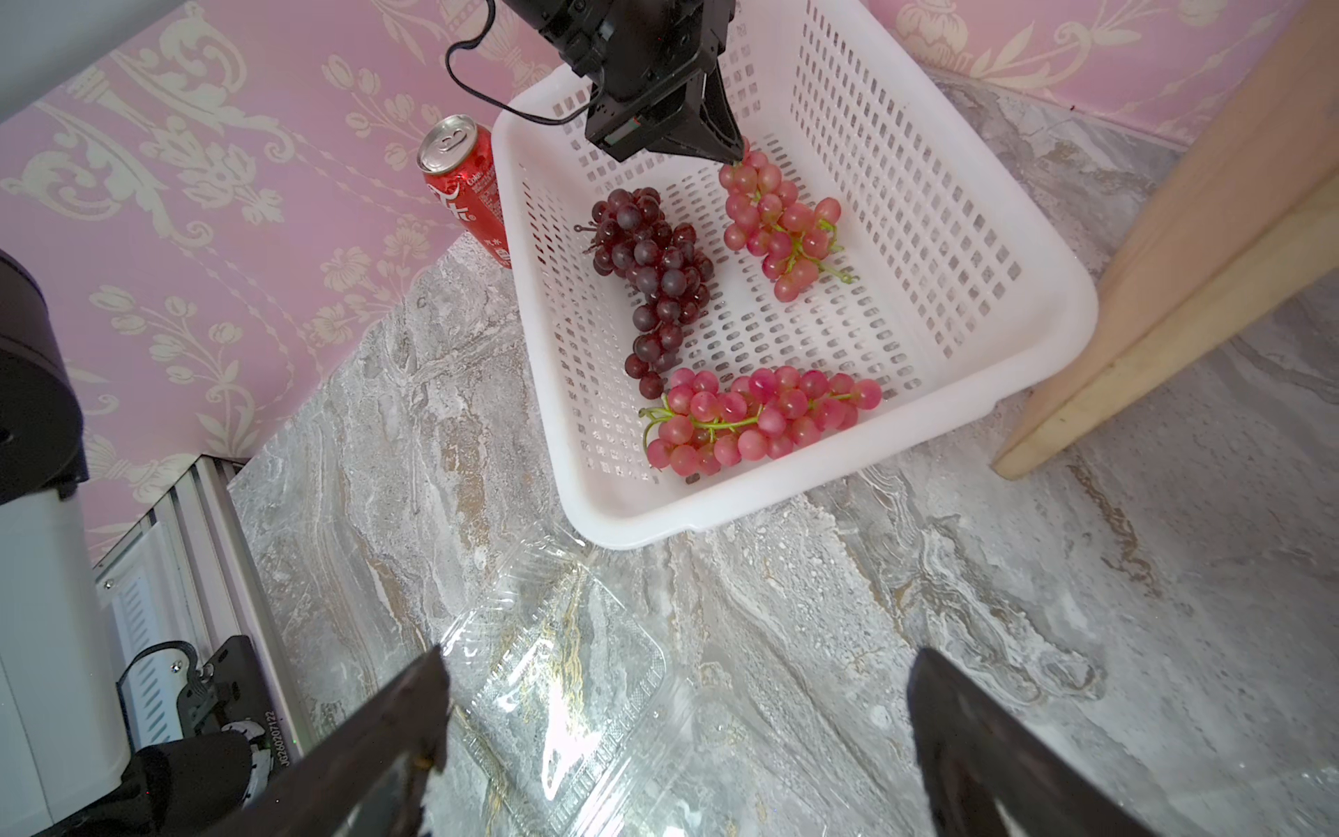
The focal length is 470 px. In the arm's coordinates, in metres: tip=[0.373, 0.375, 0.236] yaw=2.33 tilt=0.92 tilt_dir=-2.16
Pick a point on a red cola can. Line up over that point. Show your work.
Red cola can: pixel (464, 188)
Spot straight below the gripper: (768, 654)
Offset right in the image ~ -0.200 m
Offset up in the image ~ 0.302 m
Image right, in the arm's axes = (cos(yaw), sin(yaw)) = (cos(2.33), sin(2.33)) = (-0.688, 0.725)
Image up, in the arm's axes = (-sin(yaw), cos(yaw)) = (-0.725, -0.688)
Move = offset right * image right + offset up * image up = -0.200 * (-0.688, 0.725) + 0.302 * (-0.725, -0.688) = (-0.081, -0.353) m
Goal = tip + move = (0.373, 0.375) + (-0.081, -0.353) = (0.292, 0.022) m
Distance to move = sqrt((-0.081)**2 + (-0.353)**2) = 0.362 m
Lined up to begin with (within 0.02 m)? 0.362 >= 0.02, so no
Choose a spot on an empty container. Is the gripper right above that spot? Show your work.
Empty container: pixel (565, 688)
Spot straight below the gripper: (768, 654)
Offset right in the image ~ -0.136 m
Offset up in the image ~ -0.023 m
Image right, in the arm's axes = (cos(yaw), sin(yaw)) = (cos(2.33), sin(2.33)) = (-0.688, 0.725)
Image up, in the arm's axes = (-sin(yaw), cos(yaw)) = (-0.725, -0.688)
Move = offset right * image right + offset up * image up = -0.136 * (-0.688, 0.725) + (-0.023) * (-0.725, -0.688) = (0.110, -0.083) m
Goal = tip + move = (0.373, 0.375) + (0.110, -0.083) = (0.483, 0.292) m
Distance to move = sqrt(0.110**2 + (-0.083)**2) = 0.138 m
Lined up (within 0.02 m)? 0.138 >= 0.02, so no
